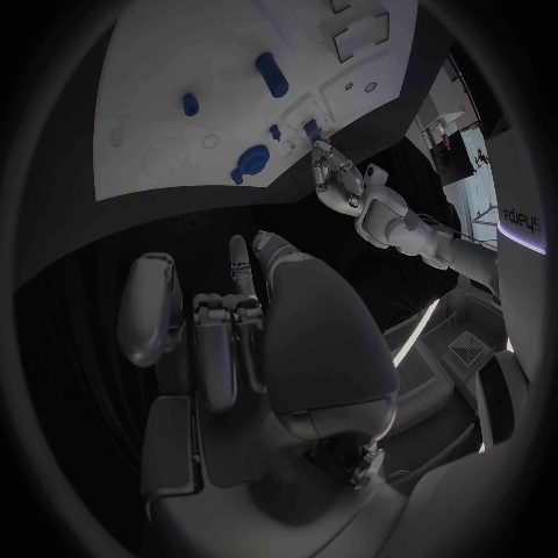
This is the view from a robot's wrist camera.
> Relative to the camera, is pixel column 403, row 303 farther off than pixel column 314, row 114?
yes
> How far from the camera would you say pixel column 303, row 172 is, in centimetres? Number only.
47.0
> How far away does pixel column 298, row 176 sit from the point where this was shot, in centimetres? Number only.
47.9
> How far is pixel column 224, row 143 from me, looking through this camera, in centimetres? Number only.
18.8
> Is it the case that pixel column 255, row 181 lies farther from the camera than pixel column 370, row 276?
no
